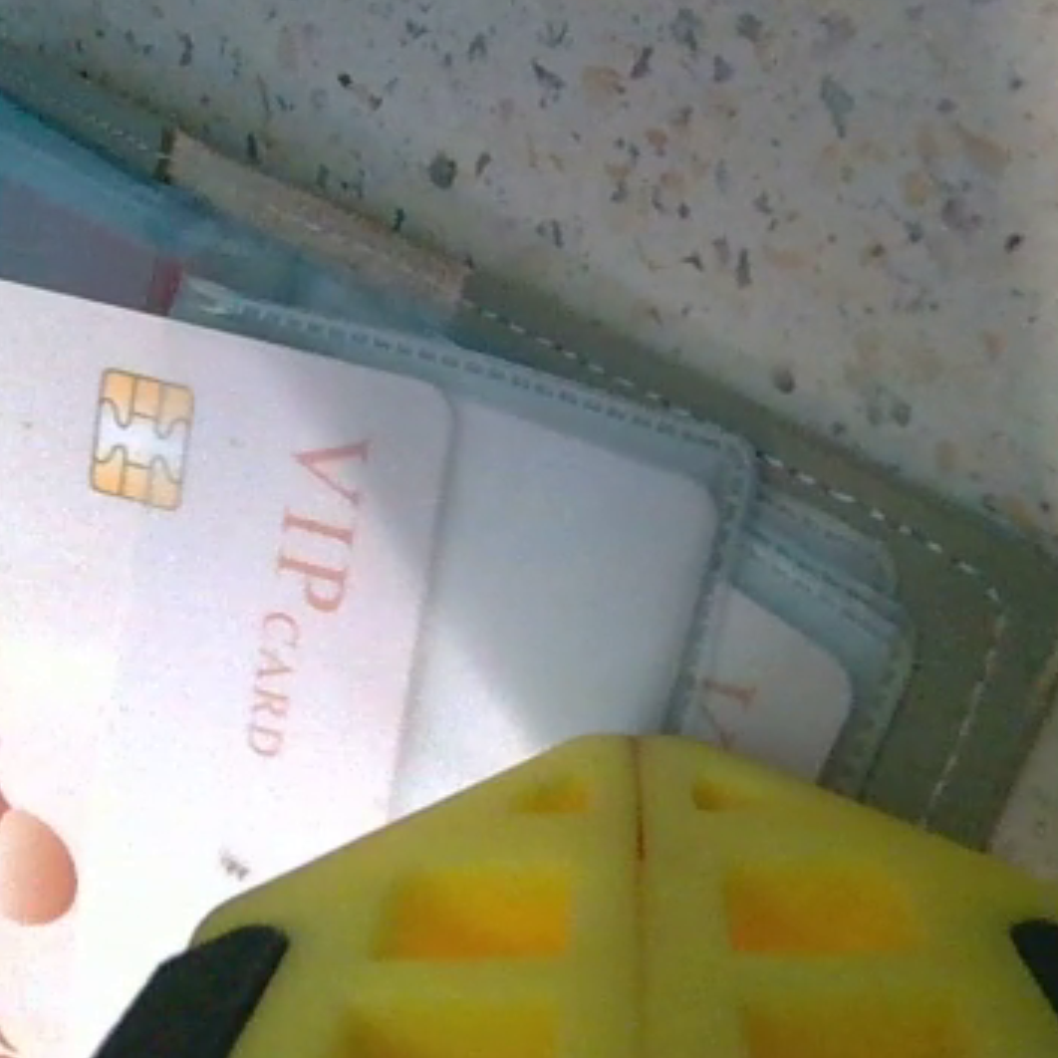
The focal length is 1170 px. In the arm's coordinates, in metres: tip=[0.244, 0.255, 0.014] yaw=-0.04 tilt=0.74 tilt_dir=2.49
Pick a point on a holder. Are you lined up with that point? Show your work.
Holder: at (969, 638)
Spot straight below the gripper: (701, 766)
Error right in the image: about 0.024 m
Error up in the image: about 0.016 m
Image right, in the arm's axes = (cos(yaw), sin(yaw)) = (cos(-0.04), sin(-0.04)) = (0.999, -0.040)
Image up, in the arm's axes = (-sin(yaw), cos(yaw)) = (0.040, 0.999)
Move = error right * image right + error up * image up = 0.024 * (0.999, -0.040) + 0.016 * (0.040, 0.999) = (0.025, 0.015) m
New position = tip + move = (0.244, 0.255) + (0.025, 0.015) = (0.269, 0.270) m
Distance to move = sqrt(0.025^2 + 0.015^2) = 0.029 m
Lined up (within 0.02 m)? 0.029 >= 0.02, so no
